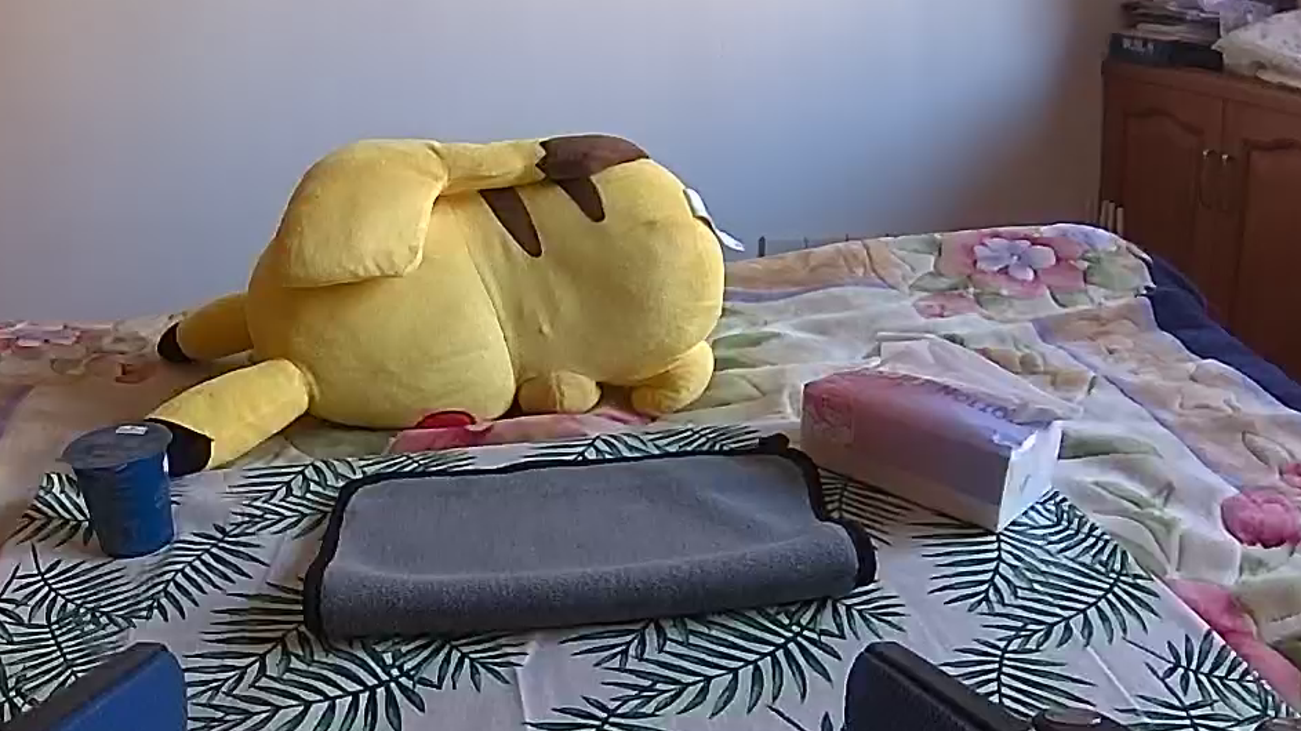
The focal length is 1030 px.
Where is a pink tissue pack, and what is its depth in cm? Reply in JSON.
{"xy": [930, 421], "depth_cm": 58.7}
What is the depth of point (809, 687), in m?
0.45
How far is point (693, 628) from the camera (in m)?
0.50
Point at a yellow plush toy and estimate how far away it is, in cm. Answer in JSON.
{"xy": [425, 277], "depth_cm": 77.0}
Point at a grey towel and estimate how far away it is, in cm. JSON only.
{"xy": [540, 545], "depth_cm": 56.7}
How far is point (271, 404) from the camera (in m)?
0.74
